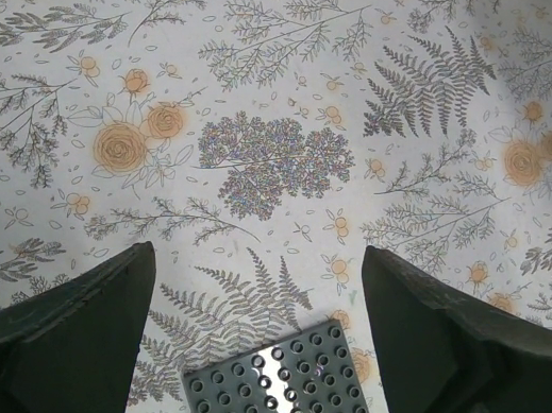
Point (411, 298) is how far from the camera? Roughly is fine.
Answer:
Relative to the camera, point (411, 298) sits at a depth of 10 centimeters.
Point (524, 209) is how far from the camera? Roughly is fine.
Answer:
Relative to the camera, point (524, 209) sits at a depth of 43 centimeters.
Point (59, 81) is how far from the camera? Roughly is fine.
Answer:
Relative to the camera, point (59, 81) sits at a depth of 34 centimeters.
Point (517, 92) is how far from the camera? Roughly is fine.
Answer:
Relative to the camera, point (517, 92) sits at a depth of 45 centimeters.
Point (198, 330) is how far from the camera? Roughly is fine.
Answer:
Relative to the camera, point (198, 330) sits at a depth of 35 centimeters.
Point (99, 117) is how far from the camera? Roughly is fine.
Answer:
Relative to the camera, point (99, 117) sits at a depth of 35 centimeters.
